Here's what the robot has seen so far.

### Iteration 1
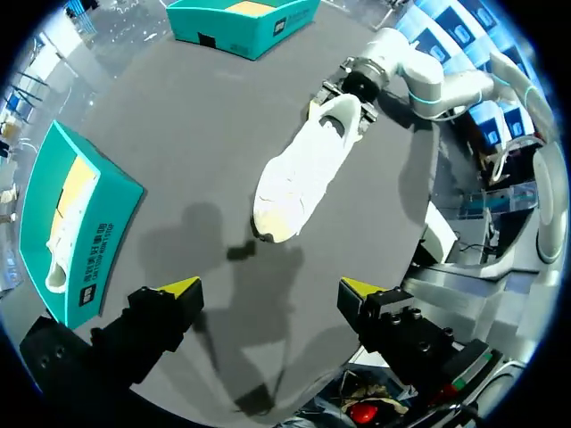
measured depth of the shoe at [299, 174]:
27.9 cm.
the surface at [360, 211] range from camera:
37.9 cm.

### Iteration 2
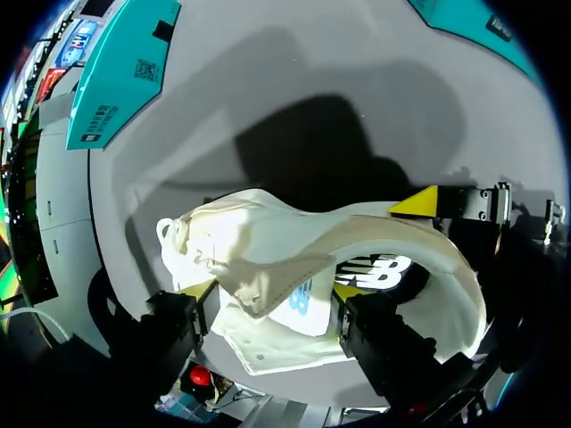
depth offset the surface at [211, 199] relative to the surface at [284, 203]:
3.8 cm.
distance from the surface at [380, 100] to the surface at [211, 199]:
20.7 cm.

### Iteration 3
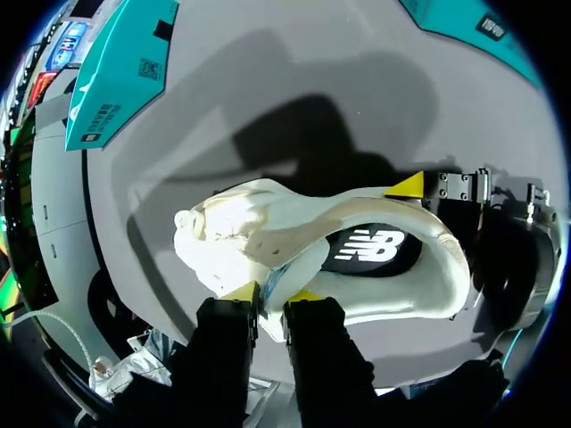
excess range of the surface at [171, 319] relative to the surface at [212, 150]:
16.0 cm.
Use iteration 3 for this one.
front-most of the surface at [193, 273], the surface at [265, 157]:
The surface at [265, 157].
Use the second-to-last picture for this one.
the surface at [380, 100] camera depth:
12.7 cm.
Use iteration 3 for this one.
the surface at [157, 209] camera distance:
29.0 cm.
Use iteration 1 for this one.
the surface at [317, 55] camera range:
39.2 cm.
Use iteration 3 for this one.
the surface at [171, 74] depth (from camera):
22.2 cm.
